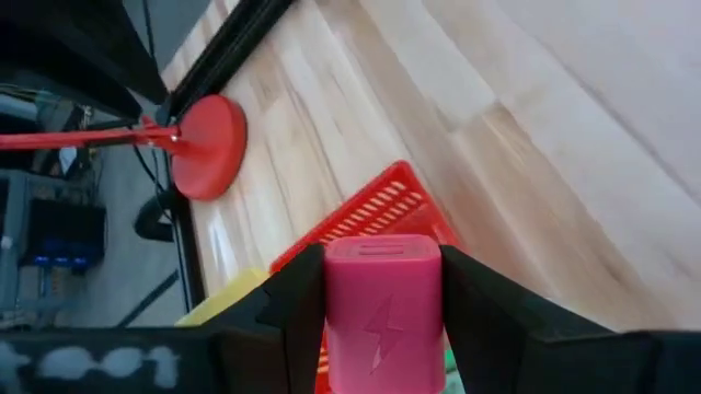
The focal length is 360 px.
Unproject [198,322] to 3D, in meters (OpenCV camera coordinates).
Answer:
(-0.153, 0.120, 0.350)

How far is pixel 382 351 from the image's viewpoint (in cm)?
9.2

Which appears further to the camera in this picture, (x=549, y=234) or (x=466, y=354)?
(x=549, y=234)

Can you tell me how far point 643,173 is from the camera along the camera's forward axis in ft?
0.66

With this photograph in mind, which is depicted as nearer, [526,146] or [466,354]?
[466,354]

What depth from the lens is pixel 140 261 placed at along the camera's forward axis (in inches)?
87.54

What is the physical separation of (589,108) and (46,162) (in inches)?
174.09

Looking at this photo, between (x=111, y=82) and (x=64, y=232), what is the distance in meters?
3.14

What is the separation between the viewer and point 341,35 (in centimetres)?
37.6

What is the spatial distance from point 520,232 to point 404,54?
188 millimetres

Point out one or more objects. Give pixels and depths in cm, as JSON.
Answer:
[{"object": "pink block", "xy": [381, 306], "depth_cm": 9.1}]

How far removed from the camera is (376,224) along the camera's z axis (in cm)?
28.5

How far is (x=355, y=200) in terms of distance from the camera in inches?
10.01

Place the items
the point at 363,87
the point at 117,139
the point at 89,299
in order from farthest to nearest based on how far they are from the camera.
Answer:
the point at 89,299
the point at 117,139
the point at 363,87

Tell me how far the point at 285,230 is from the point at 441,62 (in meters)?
0.22

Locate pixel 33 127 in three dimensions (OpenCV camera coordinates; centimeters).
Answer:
(-316.9, -73.4, 347.9)

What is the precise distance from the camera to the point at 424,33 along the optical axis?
311mm

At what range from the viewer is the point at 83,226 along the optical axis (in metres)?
2.70
